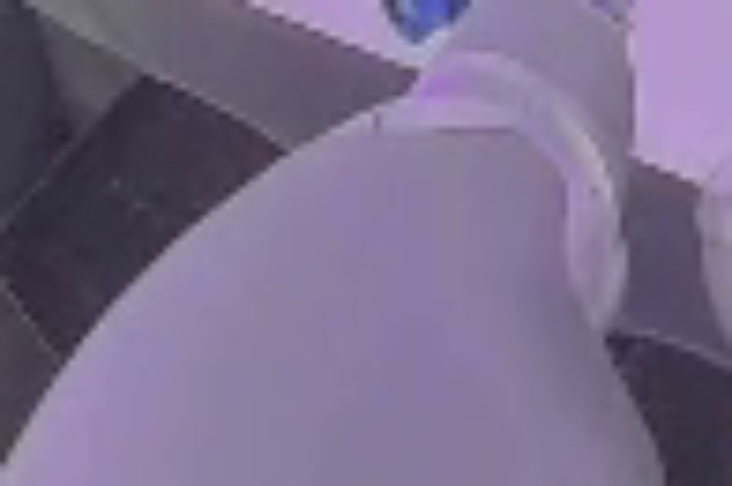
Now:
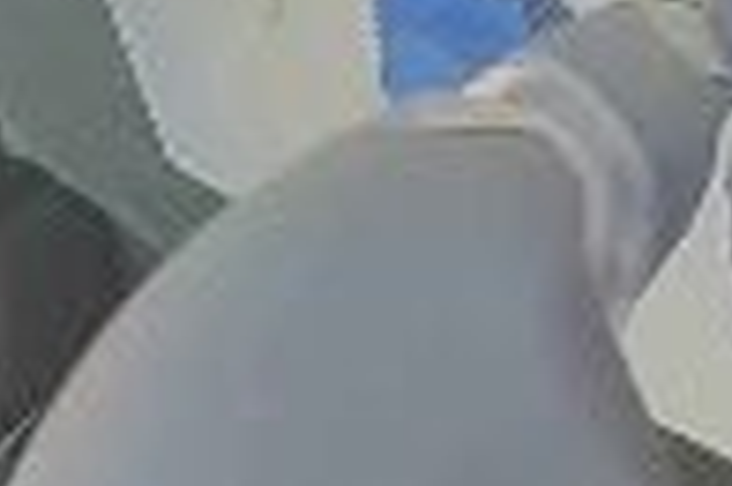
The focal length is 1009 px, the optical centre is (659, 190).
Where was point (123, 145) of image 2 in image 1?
out of view
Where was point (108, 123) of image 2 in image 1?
out of view
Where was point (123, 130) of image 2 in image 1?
out of view
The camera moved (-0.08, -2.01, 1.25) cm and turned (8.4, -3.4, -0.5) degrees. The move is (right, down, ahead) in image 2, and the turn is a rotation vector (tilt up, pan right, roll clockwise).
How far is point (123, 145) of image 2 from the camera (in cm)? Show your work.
In image 1: out of view, so can't triangulate
Estimated depth ≈ 45.0 cm
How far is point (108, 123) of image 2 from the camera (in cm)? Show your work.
In image 1: out of view, so can't triangulate
Estimated depth ≈ 45.5 cm
